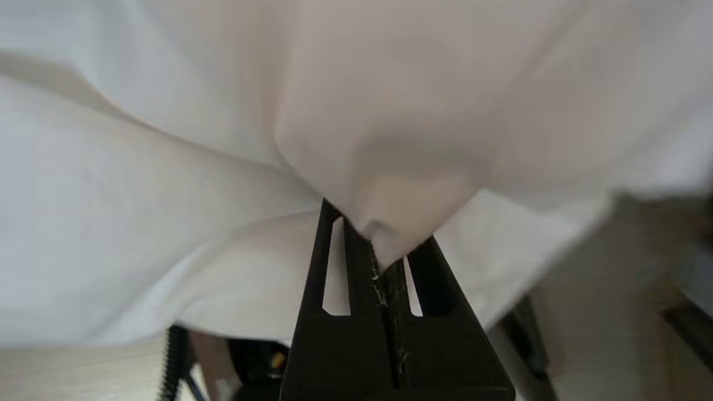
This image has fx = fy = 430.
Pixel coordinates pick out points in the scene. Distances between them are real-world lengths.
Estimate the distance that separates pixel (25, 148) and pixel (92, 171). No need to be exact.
3 centimetres.
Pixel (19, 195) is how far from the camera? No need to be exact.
20 centimetres.
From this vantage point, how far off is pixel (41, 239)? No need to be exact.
20 centimetres.
